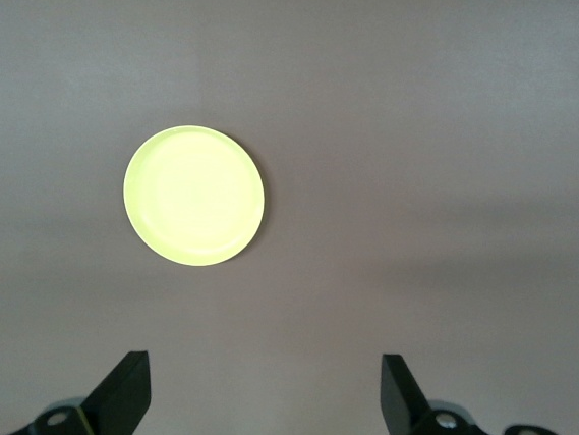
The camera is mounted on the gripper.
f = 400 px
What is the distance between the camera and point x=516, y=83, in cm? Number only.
47.7
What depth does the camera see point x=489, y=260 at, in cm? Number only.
52.8
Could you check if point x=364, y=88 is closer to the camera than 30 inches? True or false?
true
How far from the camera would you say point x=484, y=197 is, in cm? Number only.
51.0
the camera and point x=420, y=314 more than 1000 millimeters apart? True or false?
false
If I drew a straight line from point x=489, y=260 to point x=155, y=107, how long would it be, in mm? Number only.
488
